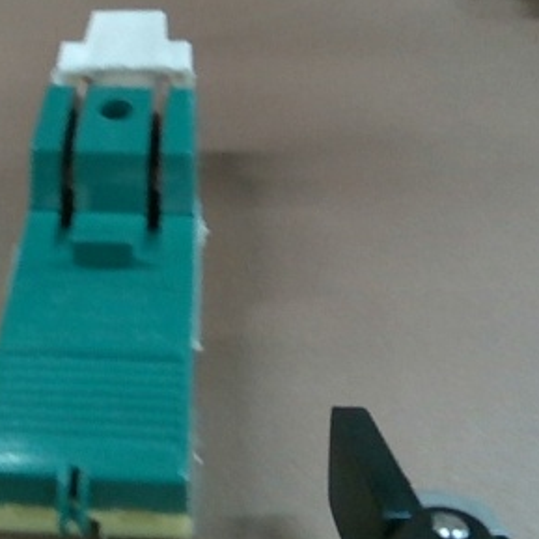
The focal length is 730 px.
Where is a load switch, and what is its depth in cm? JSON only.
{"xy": [109, 317], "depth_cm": 16.2}
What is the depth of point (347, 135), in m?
0.256
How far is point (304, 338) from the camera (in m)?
0.194
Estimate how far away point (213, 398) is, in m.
0.181
